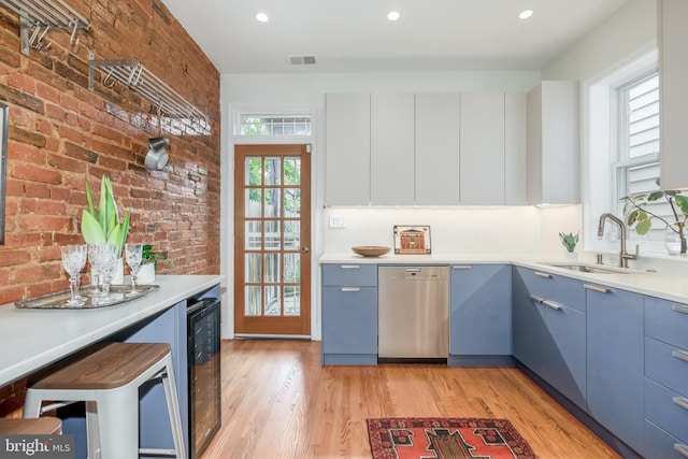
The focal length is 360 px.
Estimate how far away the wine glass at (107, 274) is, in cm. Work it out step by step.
Edge pixels: (111, 243), (105, 298)
Actual size ≈ 23.0 cm
Size in the image = √((111 - 105)² + (298 - 243)²) = 55 px
Distance from the camera = focal length × actual size / size in the image = 360 × 23.0 / 55 = 150.5 cm
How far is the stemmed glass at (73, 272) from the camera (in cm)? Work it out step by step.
Edge pixels: (74, 244), (74, 306)
Actual size ≈ 24.3 cm
Size in the image = 306 - 244 = 62 px
Distance from the camera = focal length × actual size / size in the image = 360 × 24.3 / 62 = 141.1 cm
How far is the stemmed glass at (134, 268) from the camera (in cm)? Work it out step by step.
Edge pixels: (133, 242), (133, 293)
Actual size ≈ 24.7 cm
Size in the image = 293 - 242 = 51 px
Distance from the camera = focal length × actual size / size in the image = 360 × 24.7 / 51 = 174.4 cm
